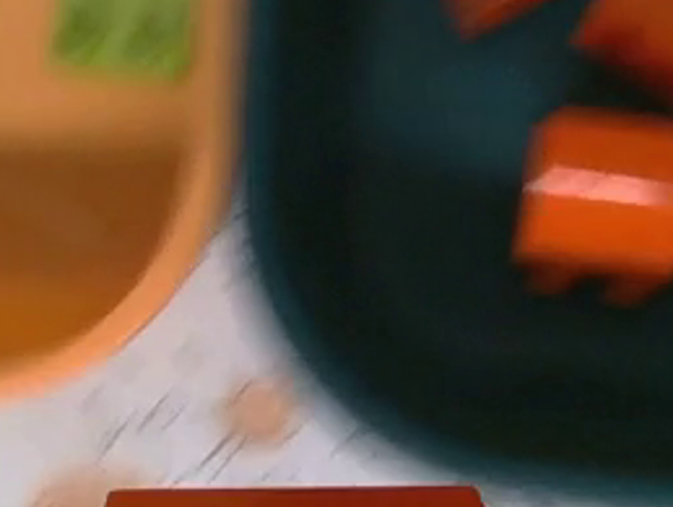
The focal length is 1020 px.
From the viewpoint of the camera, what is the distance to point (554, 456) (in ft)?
0.57

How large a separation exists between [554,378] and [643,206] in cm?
4.5

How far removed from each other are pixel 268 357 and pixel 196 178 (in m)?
0.07

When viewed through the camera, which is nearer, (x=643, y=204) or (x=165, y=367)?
(x=643, y=204)

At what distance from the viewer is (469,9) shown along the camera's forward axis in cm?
20.8

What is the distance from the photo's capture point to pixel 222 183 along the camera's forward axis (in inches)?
6.79

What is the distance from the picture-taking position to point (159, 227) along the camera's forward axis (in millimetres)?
233

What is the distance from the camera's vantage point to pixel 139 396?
0.24m

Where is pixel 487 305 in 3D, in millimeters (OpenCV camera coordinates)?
(33, 11, 227)

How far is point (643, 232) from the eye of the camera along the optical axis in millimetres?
199

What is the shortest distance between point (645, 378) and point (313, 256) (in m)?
0.08

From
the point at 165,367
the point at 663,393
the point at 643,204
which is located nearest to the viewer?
the point at 643,204

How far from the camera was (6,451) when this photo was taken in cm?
24.4

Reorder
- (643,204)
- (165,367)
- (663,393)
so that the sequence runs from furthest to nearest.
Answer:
(165,367) → (663,393) → (643,204)

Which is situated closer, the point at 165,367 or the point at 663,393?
the point at 663,393

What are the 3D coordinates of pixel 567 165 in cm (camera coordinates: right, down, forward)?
(4.4, -1.7, 19.6)

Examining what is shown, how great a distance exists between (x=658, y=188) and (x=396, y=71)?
0.211 feet

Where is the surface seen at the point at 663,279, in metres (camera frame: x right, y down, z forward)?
(0.070, 0.006, 0.222)

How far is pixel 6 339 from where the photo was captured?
0.674 ft

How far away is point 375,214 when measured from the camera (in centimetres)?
22.9

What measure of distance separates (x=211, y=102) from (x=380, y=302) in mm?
74

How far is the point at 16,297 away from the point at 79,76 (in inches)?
2.13
